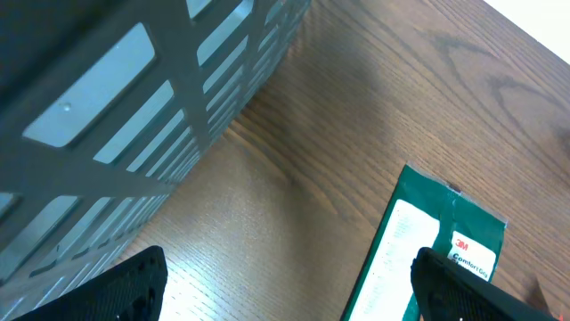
Prompt: distance from camera to the surface at (529, 79) in inches?
Response: 14.6 inches

Prompt: What's the distance to the surface at (415, 209) from the camera position in inches?
Response: 12.0 inches

Prompt: From where this photo was taken, how far away is the surface at (345, 51) in inches?
Response: 13.0 inches

Prompt: Tell me whether the surface at (482, 113) is closer to the camera than the surface at (158, 295).
Response: no

Prompt: how far away is the surface at (345, 51) from the surface at (302, 62)
Answer in inches.
Response: 2.1 inches

Prompt: camera to the surface at (302, 62) distance pls
Answer in inches.
Response: 12.5 inches

Prompt: How much distance separates the camera from the surface at (381, 243) in inches?
Response: 11.5 inches

Prompt: What is the true 3D distance from the surface at (381, 243) to the surface at (529, 79) in inches?
Response: 11.8 inches

